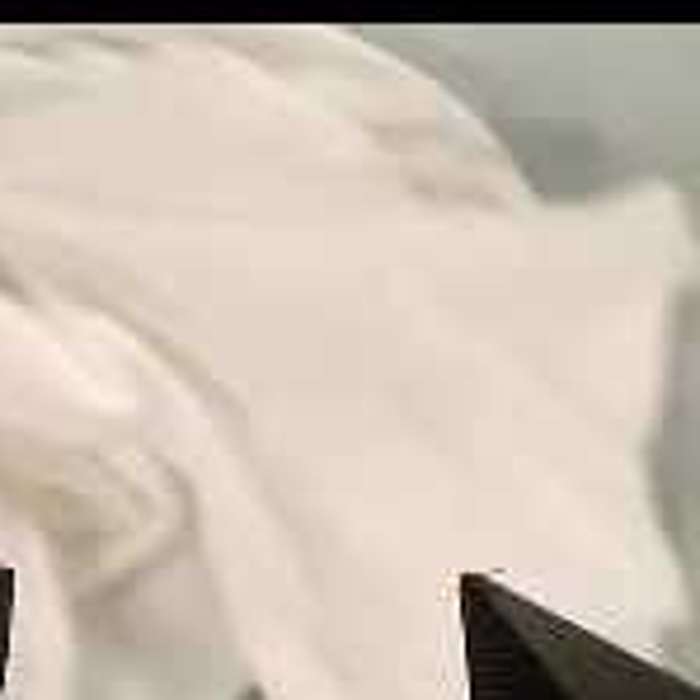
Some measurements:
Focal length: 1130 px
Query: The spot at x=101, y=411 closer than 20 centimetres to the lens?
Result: no
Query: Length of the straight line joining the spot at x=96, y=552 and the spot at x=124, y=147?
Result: About 11.2 centimetres apart.
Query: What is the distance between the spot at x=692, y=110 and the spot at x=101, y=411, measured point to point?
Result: 17.5 centimetres or so.
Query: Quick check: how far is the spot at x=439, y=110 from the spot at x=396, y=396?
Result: Around 7.8 centimetres, point to point.
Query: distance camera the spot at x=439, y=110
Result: It's roughly 31.1 centimetres from the lens.
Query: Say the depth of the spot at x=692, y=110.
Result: Around 30.9 centimetres.
